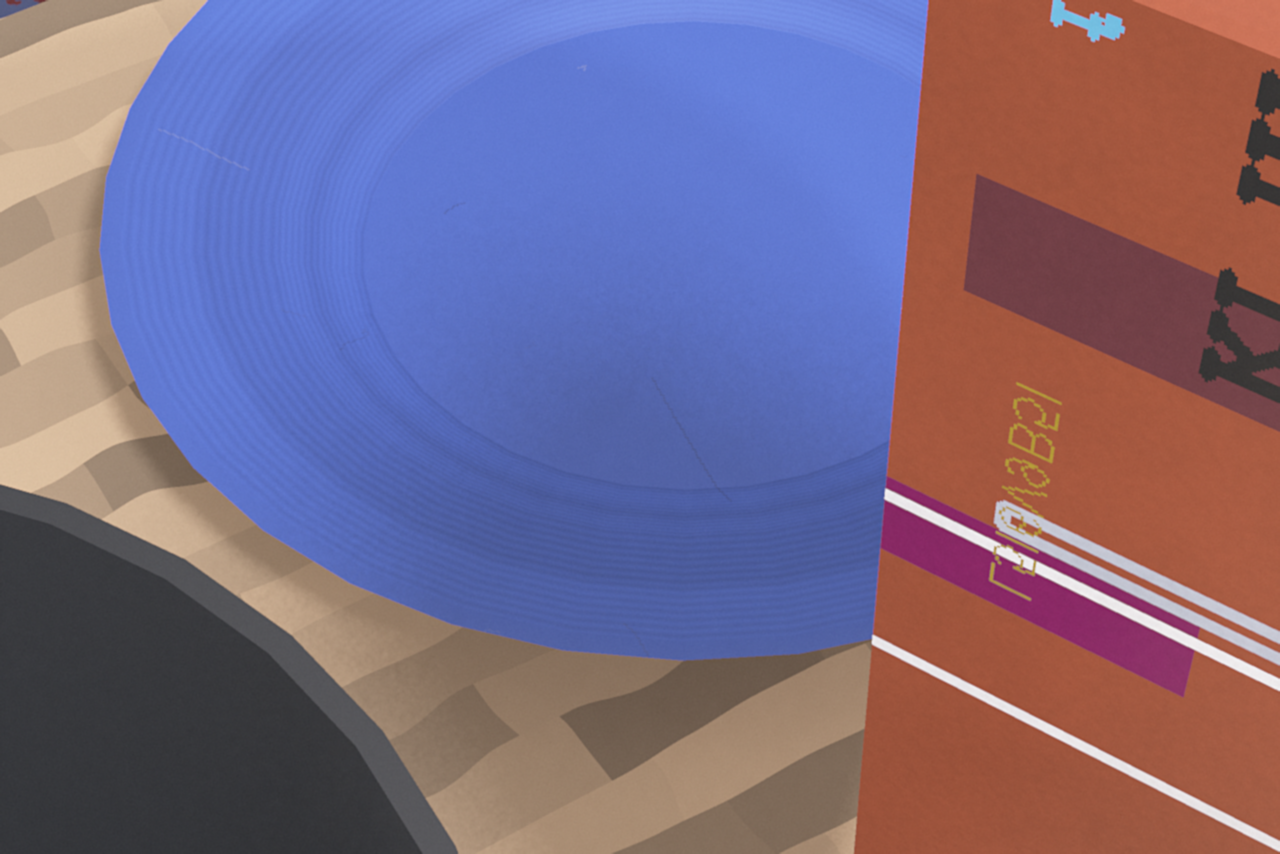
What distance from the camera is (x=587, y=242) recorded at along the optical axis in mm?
433

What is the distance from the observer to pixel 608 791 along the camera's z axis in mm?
372

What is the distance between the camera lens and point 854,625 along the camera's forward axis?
36.9 centimetres

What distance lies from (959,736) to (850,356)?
0.187 meters

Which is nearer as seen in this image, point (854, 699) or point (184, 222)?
point (854, 699)

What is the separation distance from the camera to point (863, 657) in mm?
385

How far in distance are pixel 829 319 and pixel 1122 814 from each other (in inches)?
7.88

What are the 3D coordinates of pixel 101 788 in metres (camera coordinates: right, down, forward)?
(-0.061, 0.041, 0.316)

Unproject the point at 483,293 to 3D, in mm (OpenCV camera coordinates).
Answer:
(-24, -20, 426)

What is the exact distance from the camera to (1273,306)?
17.9 centimetres

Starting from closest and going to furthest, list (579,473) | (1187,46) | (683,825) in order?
(1187,46)
(683,825)
(579,473)

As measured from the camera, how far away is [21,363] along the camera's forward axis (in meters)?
0.423

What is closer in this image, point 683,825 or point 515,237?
point 683,825

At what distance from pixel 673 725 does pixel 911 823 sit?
0.132 meters

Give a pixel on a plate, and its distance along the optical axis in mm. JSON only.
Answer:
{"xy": [536, 302], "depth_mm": 425}

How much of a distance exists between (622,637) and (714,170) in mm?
102

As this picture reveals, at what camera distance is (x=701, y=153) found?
1.461 feet

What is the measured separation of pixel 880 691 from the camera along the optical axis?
0.774 feet
